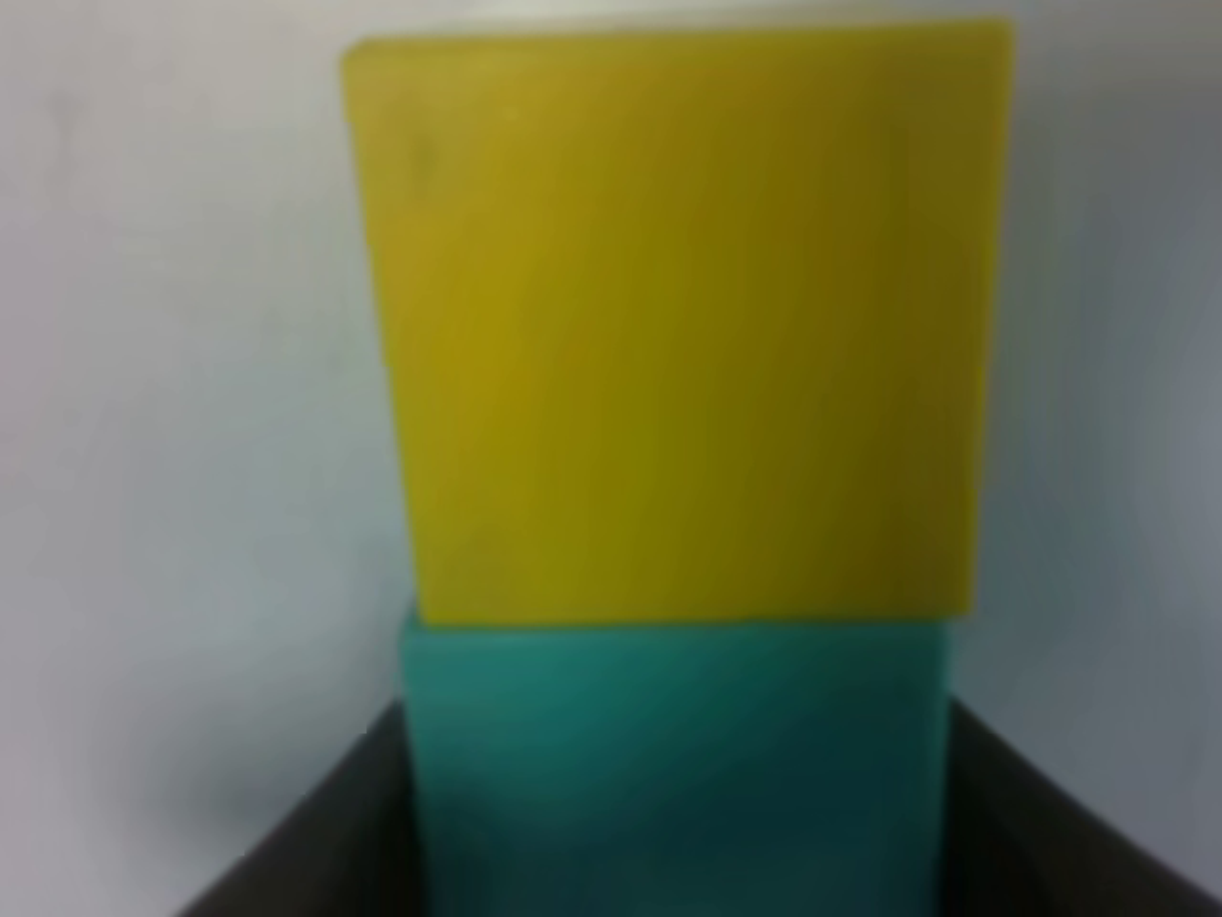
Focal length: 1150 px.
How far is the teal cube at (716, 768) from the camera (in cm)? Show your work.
Actual size ≈ 4.3 cm
Edges: (413, 768), (944, 768)
Apparent size = 944 - 413 = 531 px
Distance from the camera = focal length * actual size / apparent size = 1150 * 4.3 / 531 = 9.3 cm
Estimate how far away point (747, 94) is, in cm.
7.4
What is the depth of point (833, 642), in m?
0.089
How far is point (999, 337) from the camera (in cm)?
11.9
